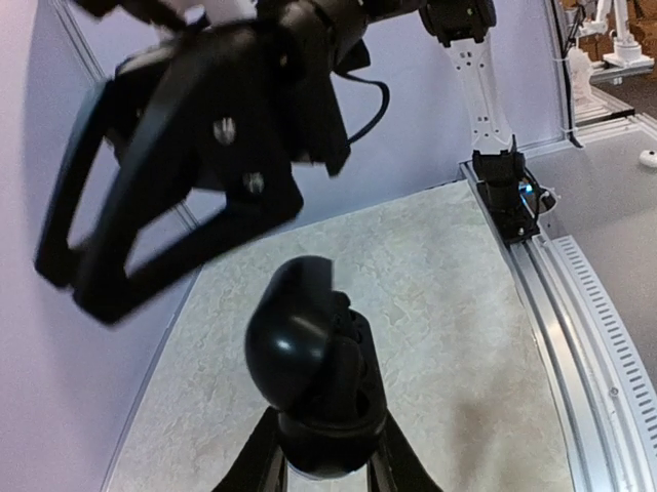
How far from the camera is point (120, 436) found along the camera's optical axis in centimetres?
54.0

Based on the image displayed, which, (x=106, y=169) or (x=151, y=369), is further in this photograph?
(x=106, y=169)

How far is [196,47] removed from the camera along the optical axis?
8.8 centimetres

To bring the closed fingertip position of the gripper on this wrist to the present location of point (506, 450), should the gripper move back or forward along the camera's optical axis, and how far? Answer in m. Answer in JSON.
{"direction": "forward", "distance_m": 0.211}

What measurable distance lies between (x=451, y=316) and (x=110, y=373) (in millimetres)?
647

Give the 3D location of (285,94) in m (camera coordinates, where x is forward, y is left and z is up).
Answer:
(0.104, 0.013, 0.046)

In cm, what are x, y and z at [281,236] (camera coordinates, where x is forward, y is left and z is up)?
(86.0, 10.8, 1.2)

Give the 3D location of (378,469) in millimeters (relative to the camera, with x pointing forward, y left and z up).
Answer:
(72, -13, -55)

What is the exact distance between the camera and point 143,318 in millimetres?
712

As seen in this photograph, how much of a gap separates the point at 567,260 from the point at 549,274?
1.62 inches

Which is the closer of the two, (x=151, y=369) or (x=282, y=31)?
(x=282, y=31)

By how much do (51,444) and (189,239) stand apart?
2.068ft

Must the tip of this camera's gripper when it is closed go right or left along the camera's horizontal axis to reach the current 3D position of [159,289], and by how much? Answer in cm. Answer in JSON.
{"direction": "left", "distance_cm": 5.0}

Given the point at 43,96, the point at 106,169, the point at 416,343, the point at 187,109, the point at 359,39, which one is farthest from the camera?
the point at 106,169

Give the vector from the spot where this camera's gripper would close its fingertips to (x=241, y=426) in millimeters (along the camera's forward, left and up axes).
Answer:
(375, 127, -228)

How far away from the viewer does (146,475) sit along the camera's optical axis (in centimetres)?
44.1

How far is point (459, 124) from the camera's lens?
71.4cm

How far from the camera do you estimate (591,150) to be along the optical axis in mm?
618

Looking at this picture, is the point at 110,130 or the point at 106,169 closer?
the point at 110,130

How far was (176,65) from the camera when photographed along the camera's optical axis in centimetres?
8.6

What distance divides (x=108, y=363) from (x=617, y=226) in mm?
981

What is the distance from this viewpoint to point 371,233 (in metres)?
0.722

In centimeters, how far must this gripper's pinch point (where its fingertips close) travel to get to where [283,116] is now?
9.6

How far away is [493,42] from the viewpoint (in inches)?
23.53

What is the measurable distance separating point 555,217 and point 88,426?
939mm

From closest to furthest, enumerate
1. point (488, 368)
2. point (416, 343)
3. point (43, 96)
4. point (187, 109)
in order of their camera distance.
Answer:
point (187, 109) < point (488, 368) < point (416, 343) < point (43, 96)

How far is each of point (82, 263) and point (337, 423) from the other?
0.253 ft
